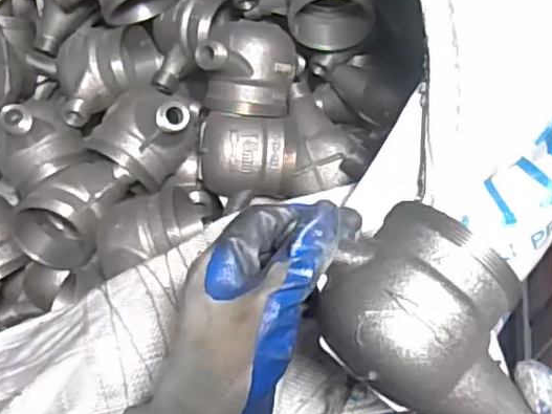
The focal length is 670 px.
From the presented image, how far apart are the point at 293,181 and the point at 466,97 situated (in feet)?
0.73

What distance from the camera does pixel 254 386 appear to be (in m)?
0.30

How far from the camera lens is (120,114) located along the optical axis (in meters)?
0.60

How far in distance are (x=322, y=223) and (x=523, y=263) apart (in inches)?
8.88

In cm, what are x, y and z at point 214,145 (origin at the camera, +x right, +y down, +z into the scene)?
(-5.5, -5.6, 60.2)

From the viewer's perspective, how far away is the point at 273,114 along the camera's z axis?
24.67 inches

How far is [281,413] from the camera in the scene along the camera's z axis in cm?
48.7

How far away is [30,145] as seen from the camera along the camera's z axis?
605 mm

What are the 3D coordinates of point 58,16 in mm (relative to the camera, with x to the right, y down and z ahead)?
(-217, -190, 663)

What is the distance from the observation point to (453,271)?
314mm

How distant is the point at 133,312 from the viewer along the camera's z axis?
458mm

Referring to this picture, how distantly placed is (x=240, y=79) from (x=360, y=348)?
0.34 metres

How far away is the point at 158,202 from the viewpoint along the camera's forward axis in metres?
0.58

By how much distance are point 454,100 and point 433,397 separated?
19.3 centimetres

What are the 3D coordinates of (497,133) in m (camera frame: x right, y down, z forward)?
(0.151, -0.051, 0.458)

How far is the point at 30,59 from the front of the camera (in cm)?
67.6

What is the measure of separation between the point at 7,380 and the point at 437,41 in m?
0.35
